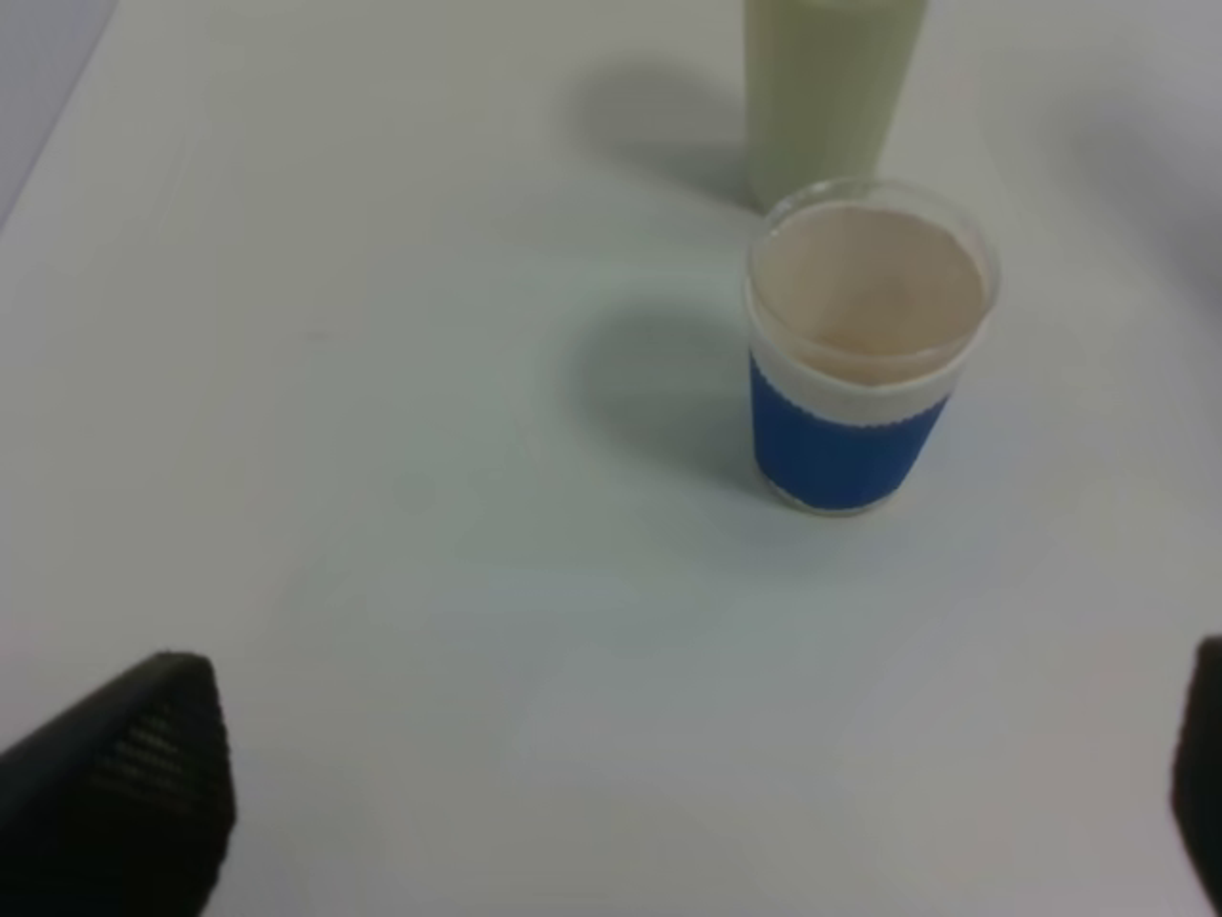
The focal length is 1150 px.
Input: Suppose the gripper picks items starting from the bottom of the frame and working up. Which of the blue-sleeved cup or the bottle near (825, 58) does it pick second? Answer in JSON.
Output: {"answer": "the bottle"}
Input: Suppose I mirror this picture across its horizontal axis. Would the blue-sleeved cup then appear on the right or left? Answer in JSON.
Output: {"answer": "right"}
